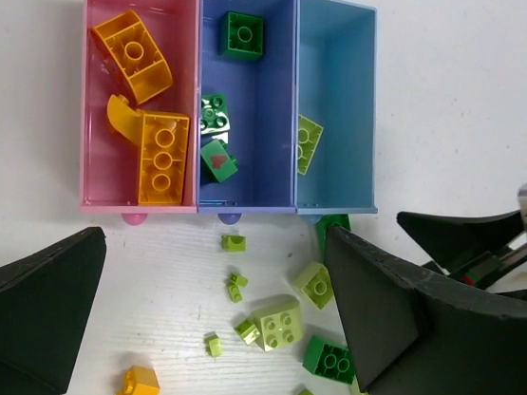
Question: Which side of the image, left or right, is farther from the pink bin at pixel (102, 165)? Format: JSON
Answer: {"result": "right"}

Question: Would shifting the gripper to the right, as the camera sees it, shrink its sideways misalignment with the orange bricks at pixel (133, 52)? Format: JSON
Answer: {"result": "no"}

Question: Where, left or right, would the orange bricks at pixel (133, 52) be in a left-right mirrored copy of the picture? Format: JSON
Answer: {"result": "right"}

